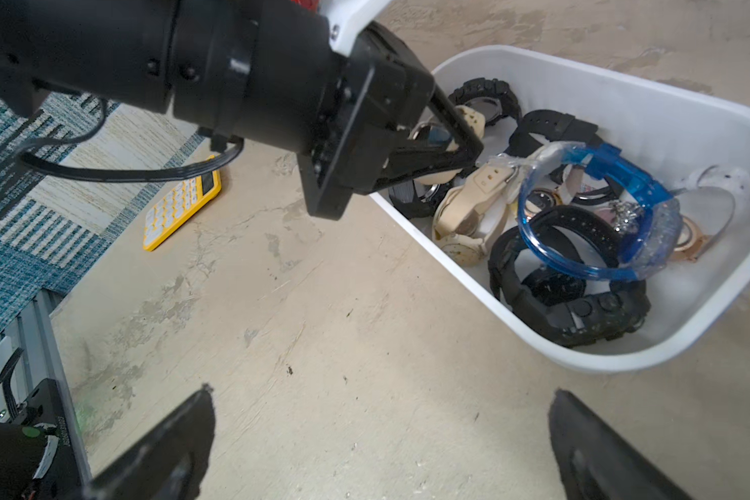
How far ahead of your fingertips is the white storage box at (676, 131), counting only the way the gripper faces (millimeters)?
About 152 mm along the axis.
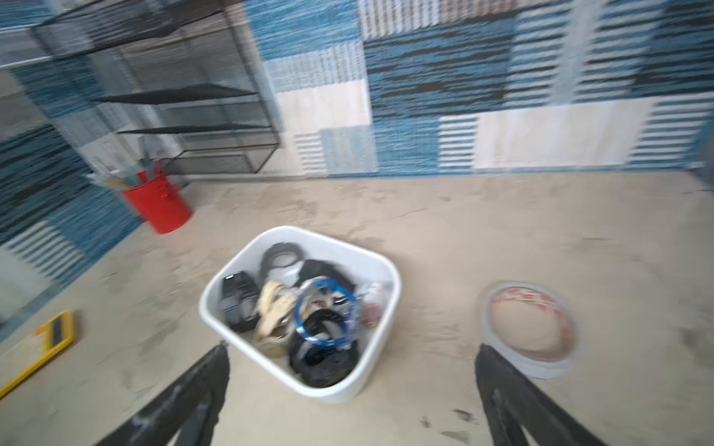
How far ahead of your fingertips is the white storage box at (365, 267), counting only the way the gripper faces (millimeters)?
About 223 mm along the axis.
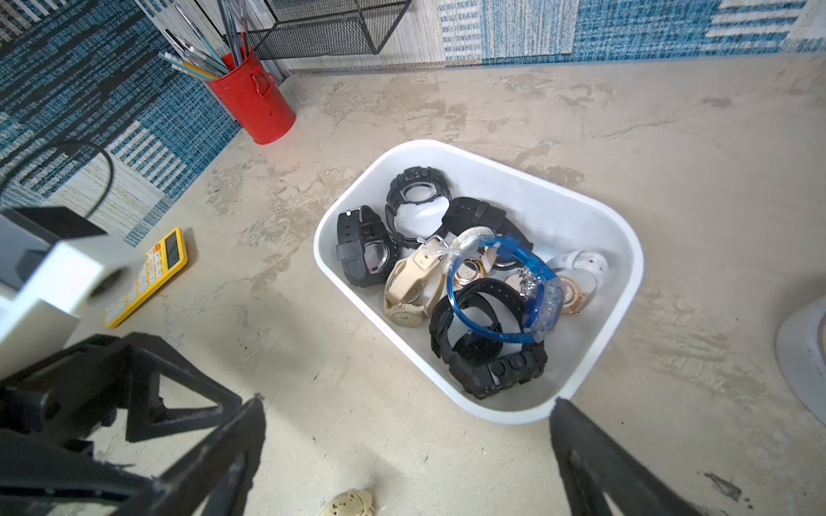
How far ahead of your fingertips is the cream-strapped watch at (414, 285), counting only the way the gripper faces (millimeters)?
About 149 mm along the axis.
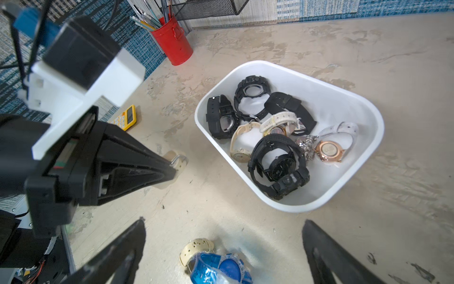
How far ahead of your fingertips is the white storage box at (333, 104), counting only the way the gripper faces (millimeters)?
About 159 mm along the axis.
